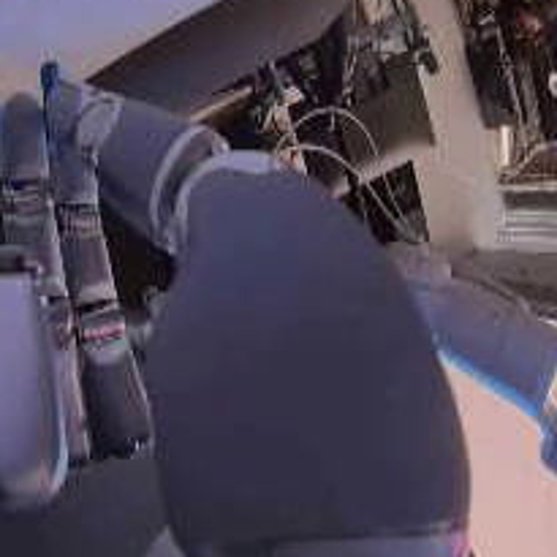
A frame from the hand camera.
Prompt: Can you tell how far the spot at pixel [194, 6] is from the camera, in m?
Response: 0.209m

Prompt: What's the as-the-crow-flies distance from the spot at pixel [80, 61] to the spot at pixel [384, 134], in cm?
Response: 148.4cm

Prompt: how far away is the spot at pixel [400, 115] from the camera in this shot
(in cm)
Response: 147.8cm

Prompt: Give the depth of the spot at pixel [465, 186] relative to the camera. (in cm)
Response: 315.6cm

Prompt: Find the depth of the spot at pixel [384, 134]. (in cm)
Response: 150.1cm

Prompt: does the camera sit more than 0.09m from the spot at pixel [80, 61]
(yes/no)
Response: yes

